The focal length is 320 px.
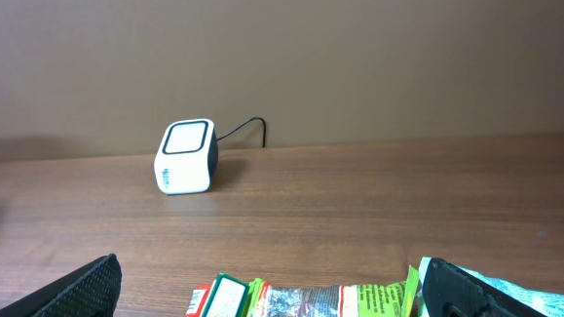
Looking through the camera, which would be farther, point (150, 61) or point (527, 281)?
point (150, 61)

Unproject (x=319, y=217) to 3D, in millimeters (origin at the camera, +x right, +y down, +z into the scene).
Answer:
(50, 78, 420)

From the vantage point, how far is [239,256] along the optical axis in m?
0.371

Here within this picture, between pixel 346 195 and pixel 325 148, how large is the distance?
0.165 m

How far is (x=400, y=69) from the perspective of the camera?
553mm

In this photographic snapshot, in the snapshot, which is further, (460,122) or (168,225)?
(460,122)

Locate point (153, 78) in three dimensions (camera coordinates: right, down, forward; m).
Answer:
(-0.253, -0.157, 0.612)

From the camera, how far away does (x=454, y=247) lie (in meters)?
0.347

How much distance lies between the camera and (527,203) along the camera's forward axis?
1.312ft

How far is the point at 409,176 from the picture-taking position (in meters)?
0.489

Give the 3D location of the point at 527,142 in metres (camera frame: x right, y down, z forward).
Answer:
(0.414, -0.026, 0.541)

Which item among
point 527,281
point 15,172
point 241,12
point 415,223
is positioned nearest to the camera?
point 527,281

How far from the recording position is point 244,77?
590 mm

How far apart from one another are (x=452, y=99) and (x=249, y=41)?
37.5cm

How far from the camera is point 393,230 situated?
381mm

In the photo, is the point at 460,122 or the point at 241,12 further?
the point at 460,122

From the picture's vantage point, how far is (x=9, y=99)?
0.672 meters

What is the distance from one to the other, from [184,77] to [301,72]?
226 mm

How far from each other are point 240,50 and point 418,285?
0.468m

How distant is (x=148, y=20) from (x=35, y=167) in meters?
0.436

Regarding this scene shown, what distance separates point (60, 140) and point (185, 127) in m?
0.373

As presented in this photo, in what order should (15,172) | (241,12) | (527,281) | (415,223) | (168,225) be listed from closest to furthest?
(527,281)
(415,223)
(168,225)
(241,12)
(15,172)

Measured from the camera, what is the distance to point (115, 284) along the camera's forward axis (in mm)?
91
